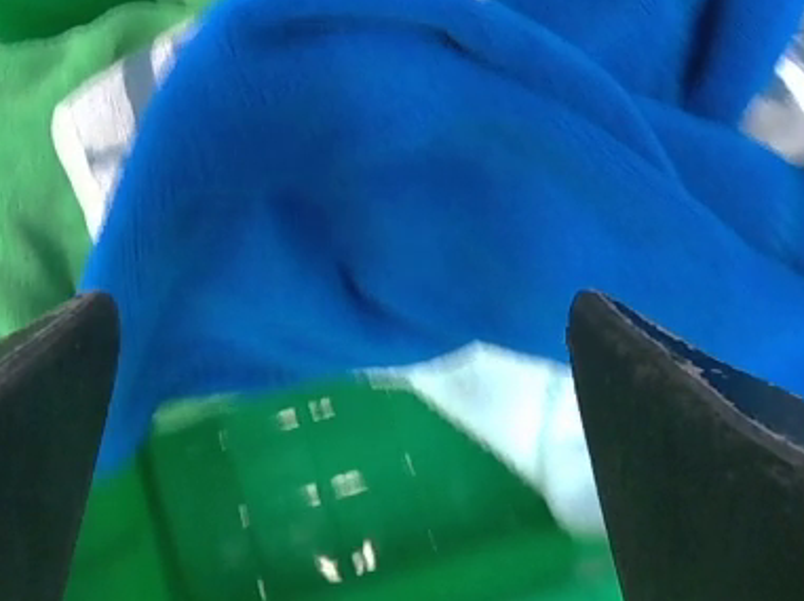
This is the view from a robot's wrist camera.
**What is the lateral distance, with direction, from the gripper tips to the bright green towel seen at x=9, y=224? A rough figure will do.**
0.09 m to the left

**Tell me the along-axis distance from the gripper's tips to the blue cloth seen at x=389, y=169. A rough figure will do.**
Roughly 0.04 m

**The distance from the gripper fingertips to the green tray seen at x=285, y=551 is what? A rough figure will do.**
Roughly 0.15 m

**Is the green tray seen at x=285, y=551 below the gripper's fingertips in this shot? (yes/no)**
Yes

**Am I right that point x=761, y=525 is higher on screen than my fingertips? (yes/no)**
No

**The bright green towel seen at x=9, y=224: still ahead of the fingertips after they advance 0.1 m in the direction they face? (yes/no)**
No

